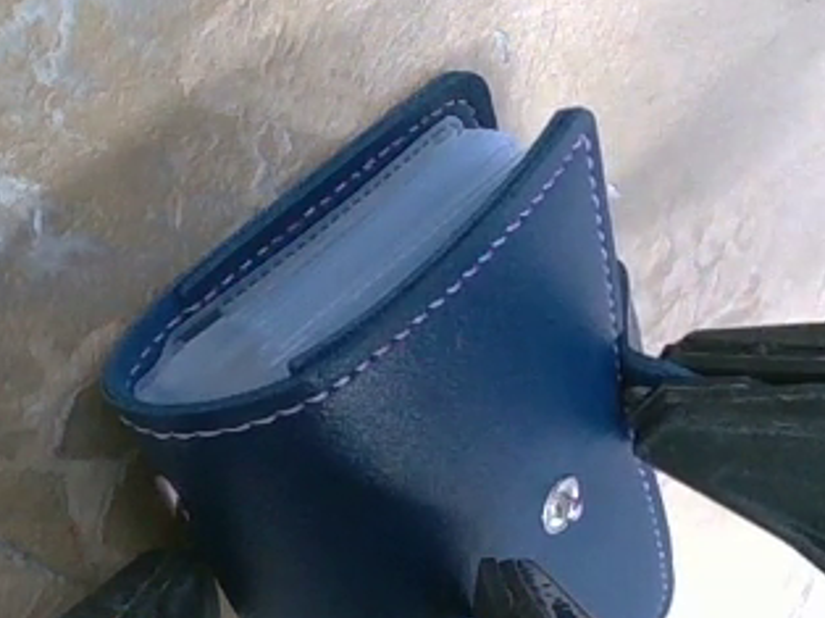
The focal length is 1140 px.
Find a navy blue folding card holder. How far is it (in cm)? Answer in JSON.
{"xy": [426, 458], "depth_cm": 14.2}
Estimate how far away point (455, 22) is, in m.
0.163
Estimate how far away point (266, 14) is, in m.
0.138
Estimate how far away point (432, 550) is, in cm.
14.9
